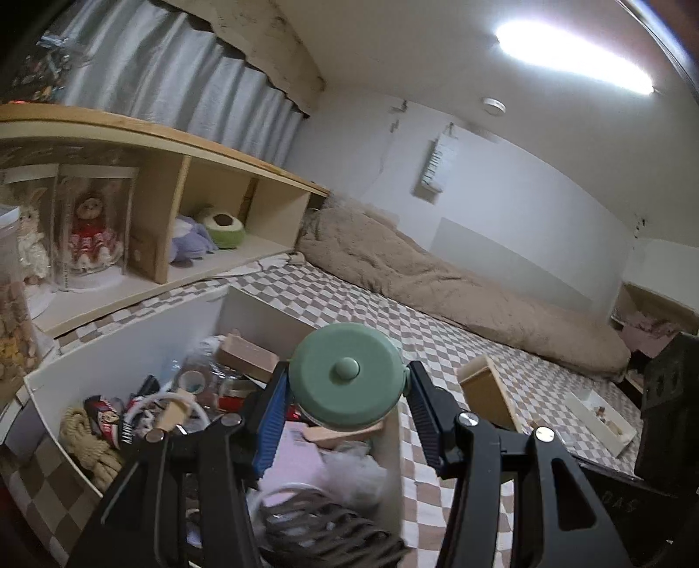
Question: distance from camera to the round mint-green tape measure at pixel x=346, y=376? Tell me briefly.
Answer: Roughly 11 cm.

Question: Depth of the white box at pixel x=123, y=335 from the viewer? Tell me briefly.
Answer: Roughly 17 cm.

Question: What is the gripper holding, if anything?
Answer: A round, muted green object

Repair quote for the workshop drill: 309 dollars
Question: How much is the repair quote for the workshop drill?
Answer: The repair quote is 309 dollars.

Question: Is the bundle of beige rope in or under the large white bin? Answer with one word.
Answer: In

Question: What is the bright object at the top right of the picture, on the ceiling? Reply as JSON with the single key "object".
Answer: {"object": "ceiling light"}

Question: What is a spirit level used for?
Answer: A spirit level is used to check whether a surface is perfectly horizontal or vertical.

